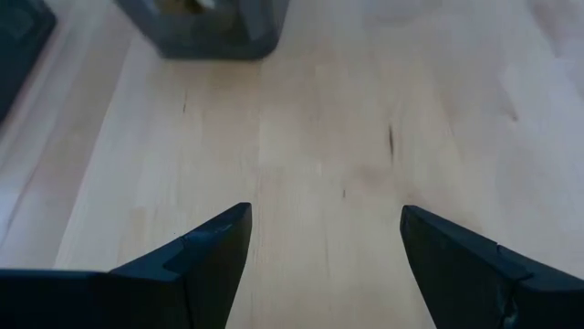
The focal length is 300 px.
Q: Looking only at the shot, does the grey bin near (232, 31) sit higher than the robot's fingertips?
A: yes
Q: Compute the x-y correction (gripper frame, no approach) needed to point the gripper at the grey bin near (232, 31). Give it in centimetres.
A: left 6.3 cm, up 7.9 cm
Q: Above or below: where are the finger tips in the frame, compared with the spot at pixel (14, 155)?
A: below
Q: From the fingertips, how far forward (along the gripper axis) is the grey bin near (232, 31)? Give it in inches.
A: approximately 6.8 in
